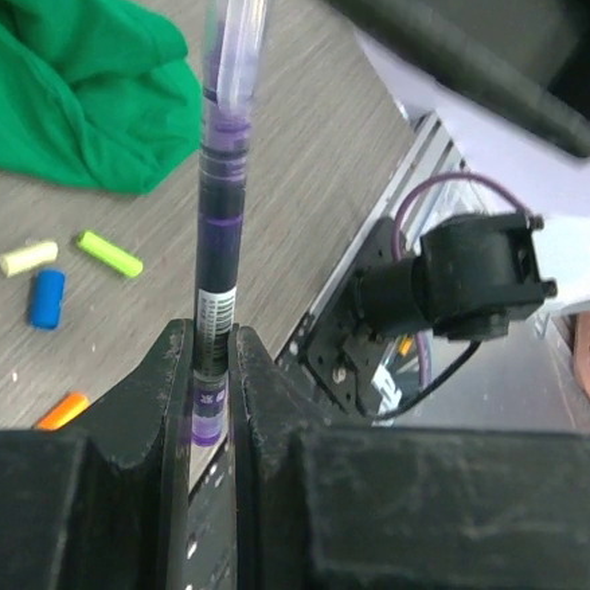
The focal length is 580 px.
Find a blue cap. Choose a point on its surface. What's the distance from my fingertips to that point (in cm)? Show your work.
Where the fingertips would meet: at (203, 341), depth ~ 14.9 cm
Blue cap: at (45, 311), depth ~ 31.3 cm
Ahead = object depth - fingertip depth = 31.3 - 14.9 = 16.4 cm
Right of the fingertips ~ -8.8 cm
Down from the fingertips ~ 0.4 cm
Distance = sqrt(ahead**2 + right**2 + down**2) = sqrt(16.4**2 + (-8.8)**2 + 0.4**2) = 18.6 cm
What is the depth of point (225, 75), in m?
0.10
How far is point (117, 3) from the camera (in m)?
0.33
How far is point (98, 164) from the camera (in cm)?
34.7
